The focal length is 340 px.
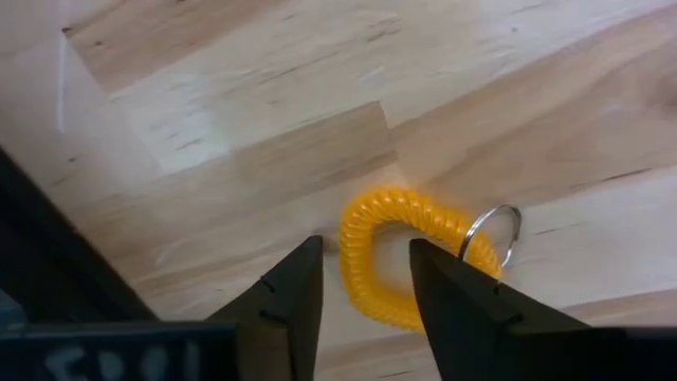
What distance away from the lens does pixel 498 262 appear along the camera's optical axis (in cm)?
8.5

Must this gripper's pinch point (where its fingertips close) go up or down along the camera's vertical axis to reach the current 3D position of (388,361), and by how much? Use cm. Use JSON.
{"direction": "down", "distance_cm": 3.6}

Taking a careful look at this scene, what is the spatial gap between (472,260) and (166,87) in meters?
0.083

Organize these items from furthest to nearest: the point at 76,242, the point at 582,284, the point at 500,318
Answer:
the point at 76,242 → the point at 582,284 → the point at 500,318

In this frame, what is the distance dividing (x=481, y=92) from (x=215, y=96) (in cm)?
5.6

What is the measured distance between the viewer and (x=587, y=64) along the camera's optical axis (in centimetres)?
5.9

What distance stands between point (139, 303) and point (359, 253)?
8.5cm

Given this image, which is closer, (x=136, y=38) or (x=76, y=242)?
(x=136, y=38)

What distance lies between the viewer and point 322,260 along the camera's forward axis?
0.306 ft

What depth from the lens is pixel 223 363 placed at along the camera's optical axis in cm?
3.6

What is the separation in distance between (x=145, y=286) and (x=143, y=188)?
4.3cm

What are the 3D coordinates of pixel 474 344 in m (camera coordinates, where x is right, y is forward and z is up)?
(0.027, 0.069, -0.031)

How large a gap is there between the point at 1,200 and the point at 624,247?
158mm

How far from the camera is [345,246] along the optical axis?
0.298 ft

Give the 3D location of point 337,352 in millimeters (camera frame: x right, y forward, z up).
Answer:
(-1, 116, -54)

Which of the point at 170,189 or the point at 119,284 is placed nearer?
the point at 170,189

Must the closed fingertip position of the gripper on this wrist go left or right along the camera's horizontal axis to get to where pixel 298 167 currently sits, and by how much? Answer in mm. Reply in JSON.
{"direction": "left", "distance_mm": 20}

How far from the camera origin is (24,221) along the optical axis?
0.322 ft

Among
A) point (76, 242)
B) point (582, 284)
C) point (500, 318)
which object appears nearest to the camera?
point (500, 318)

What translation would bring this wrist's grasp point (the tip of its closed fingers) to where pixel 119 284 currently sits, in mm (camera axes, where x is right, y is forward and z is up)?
(-86, 7, -12)

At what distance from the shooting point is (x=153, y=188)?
0.311 ft

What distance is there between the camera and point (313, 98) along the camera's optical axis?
0.072 meters

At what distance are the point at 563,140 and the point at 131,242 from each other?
4.77 inches

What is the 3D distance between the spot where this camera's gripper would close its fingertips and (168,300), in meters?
0.074

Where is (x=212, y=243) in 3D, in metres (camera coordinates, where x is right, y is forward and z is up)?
(-0.038, 0.101, -0.015)

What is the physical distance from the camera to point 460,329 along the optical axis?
7.4 cm

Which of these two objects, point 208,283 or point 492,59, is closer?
point 492,59
